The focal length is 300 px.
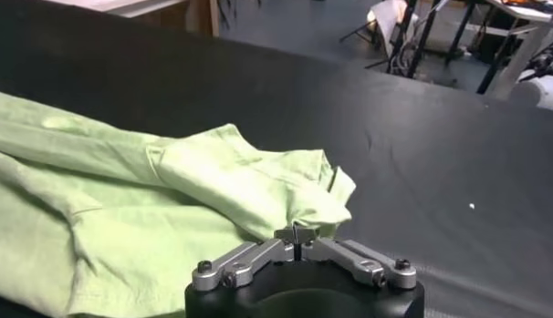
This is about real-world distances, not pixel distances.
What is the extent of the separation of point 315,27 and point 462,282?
371.4 cm

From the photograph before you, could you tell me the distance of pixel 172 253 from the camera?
262 mm

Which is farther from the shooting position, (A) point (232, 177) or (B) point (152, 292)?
(A) point (232, 177)

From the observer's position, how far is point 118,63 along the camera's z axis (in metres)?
0.517

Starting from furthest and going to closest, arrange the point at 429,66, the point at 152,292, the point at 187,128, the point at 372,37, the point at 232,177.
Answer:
the point at 372,37 > the point at 429,66 > the point at 187,128 > the point at 232,177 > the point at 152,292

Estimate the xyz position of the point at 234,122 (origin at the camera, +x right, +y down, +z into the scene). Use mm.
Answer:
(-57, -49, 406)

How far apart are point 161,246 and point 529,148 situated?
19.29 inches

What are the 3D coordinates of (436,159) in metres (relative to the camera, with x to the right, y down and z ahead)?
(0.206, 0.000, 0.382)

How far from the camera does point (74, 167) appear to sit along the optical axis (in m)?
0.296

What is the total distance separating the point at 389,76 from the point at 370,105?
0.446ft

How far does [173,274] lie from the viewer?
253 mm

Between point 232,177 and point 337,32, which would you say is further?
point 337,32

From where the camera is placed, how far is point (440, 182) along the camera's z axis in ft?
1.136

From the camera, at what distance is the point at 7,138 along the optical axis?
316 millimetres

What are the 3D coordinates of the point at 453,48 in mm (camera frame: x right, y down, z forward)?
(1748, -1086, 2923)

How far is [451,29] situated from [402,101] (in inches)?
152.30

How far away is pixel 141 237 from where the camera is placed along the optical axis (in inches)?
9.83

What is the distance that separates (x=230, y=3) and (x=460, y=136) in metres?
4.266

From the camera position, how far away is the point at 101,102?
418 millimetres

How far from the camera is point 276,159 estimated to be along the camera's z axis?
333 mm

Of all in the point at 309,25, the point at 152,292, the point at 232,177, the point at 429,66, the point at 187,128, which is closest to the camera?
the point at 152,292

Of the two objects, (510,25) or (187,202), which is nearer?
(187,202)

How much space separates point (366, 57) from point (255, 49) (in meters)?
2.607
